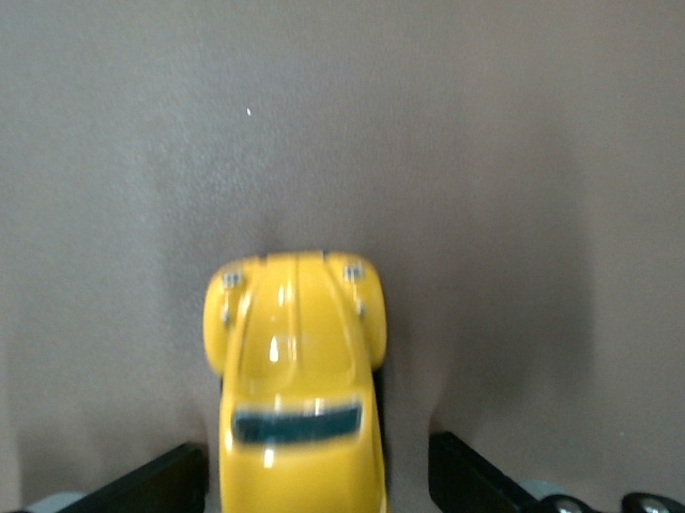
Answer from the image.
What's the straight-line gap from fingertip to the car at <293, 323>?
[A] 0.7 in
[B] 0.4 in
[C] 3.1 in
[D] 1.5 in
[C]
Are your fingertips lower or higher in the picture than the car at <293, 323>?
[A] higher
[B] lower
[B]
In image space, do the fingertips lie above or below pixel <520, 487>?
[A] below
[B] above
[B]
